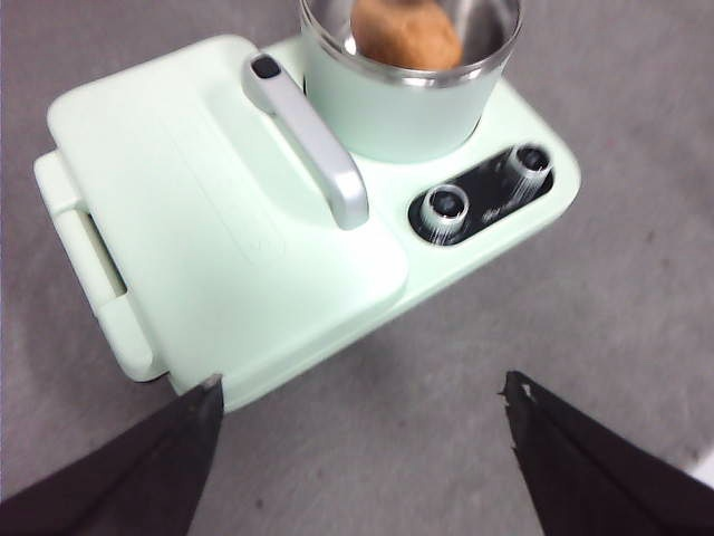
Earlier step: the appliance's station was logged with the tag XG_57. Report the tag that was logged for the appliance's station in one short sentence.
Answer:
The logged tag was XG_57.
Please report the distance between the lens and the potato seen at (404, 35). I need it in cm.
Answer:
35.6
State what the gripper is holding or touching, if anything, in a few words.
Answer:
Nothing, the gripper is empty
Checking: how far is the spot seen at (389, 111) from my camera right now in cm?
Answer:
35.1
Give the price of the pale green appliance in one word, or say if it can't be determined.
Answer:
Unknown
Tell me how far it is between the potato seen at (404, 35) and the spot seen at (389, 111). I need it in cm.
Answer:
5.6
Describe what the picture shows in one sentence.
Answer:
A pale green appliance with a handled lid, two knobs and a metal-lined pot holding a brownish-orange object sits on a grey surface, with two dark gripper fingers in the foreground.
